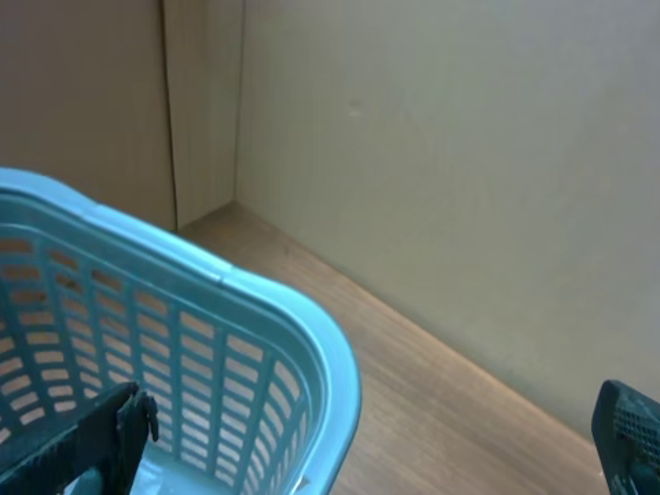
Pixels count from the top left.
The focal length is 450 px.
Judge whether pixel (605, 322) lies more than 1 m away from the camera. no
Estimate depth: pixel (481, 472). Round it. roughly 0.49 m
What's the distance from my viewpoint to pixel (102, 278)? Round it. roughly 0.33 m
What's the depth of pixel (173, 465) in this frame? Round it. roughly 0.42 m
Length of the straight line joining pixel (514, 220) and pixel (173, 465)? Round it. roughly 0.42 m
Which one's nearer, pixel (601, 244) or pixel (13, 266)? pixel (13, 266)
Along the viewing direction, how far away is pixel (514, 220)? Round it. roughly 0.48 m
